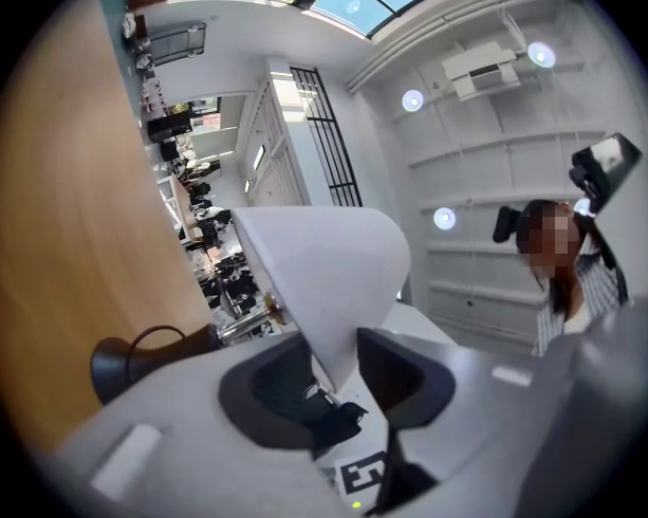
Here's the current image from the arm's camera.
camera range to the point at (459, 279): 407.5 centimeters.
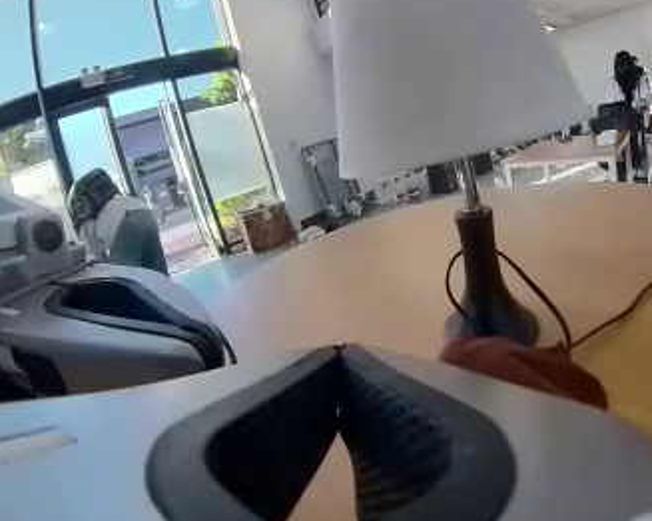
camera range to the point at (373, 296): 43.5 centimeters.
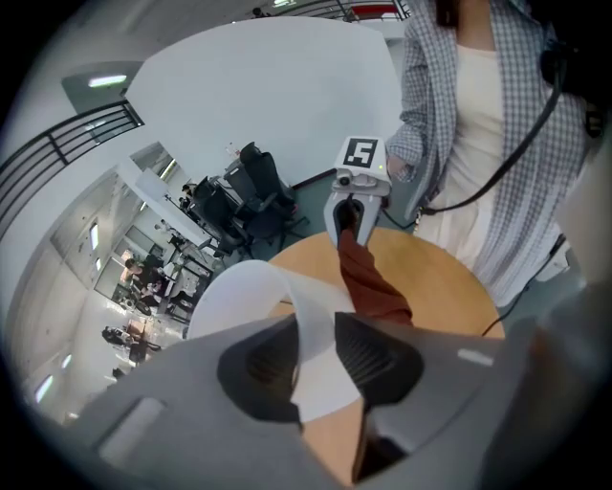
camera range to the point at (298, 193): 247.8 centimeters.
